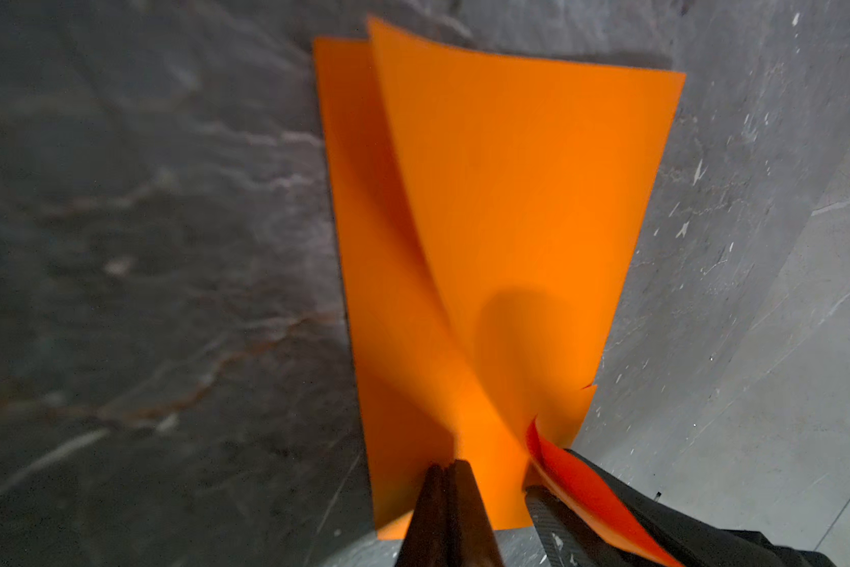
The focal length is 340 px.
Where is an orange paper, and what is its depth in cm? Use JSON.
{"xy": [494, 158], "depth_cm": 6.3}
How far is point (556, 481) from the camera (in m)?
0.124
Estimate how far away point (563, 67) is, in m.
0.067
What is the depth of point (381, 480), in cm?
8.0
